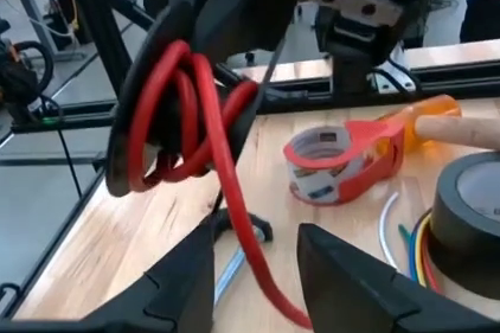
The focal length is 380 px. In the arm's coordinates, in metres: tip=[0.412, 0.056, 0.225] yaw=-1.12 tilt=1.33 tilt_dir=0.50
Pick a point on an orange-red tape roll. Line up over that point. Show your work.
Orange-red tape roll: at (335, 162)
Going straight down, the gripper lands: below the picture
Offset right in the picture: about 0.084 m
Offset up in the picture: about 0.260 m
Picture right, in the arm's axes = (cos(yaw), sin(yaw)) = (cos(-1.12), sin(-1.12)) = (0.436, -0.900)
Picture up, in the arm's axes = (-sin(yaw), cos(yaw)) = (0.900, 0.436)
Move = offset right * picture right + offset up * picture up = 0.084 * (0.436, -0.900) + 0.260 * (0.900, 0.436) = (0.271, 0.038) m
Target = tip + move = (0.412, 0.056) + (0.271, 0.038) = (0.683, 0.094) m
Distance to move = sqrt(0.271^2 + 0.038^2) = 0.274 m
Lined up before moving (within 0.02 m)? 0.274 >= 0.02, so no
